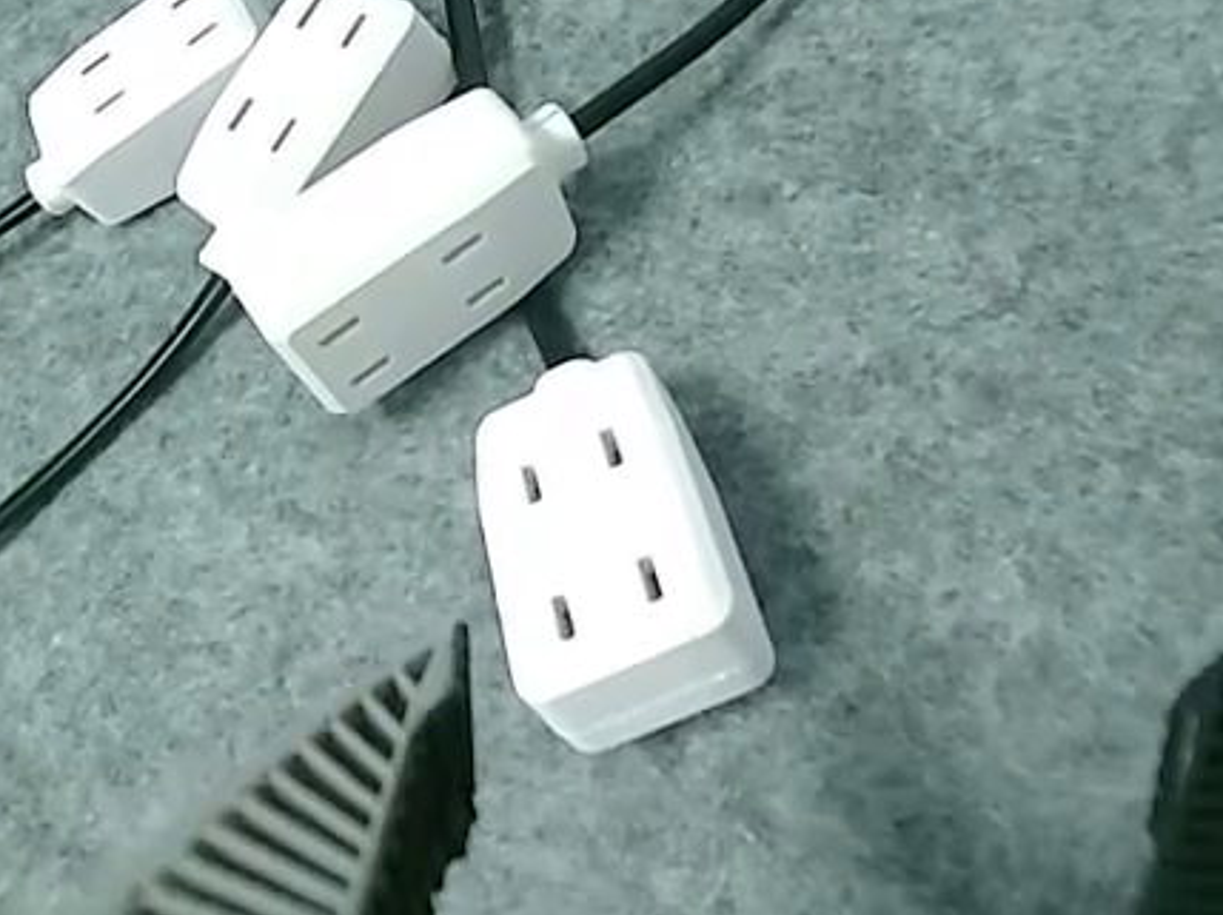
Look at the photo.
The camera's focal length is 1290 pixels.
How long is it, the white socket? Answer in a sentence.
The physical length of the white socket comes to roughly 5 cm.
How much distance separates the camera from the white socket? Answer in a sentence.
From the lens, the white socket is about 15 cm away.
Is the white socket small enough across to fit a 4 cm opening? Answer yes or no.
yes
